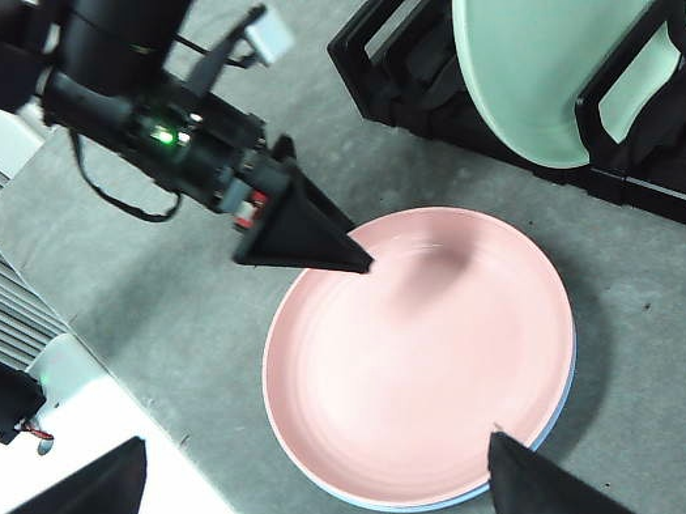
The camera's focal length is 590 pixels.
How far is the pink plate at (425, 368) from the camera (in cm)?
36.4
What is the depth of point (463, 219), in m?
0.401
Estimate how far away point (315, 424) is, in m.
0.394
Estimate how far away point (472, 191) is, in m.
0.444
